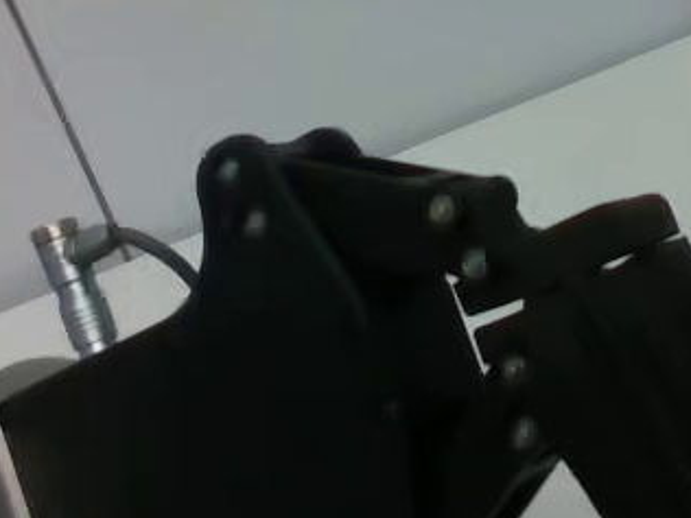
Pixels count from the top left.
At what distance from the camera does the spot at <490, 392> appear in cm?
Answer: 19.0 cm
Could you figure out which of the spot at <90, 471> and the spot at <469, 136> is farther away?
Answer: The spot at <469, 136>
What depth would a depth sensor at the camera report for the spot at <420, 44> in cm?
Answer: 79.8 cm
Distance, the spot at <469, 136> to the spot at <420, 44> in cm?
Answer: 6.4 cm
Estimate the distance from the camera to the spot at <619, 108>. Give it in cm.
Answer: 78.1 cm
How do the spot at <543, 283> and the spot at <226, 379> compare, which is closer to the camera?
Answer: The spot at <543, 283>
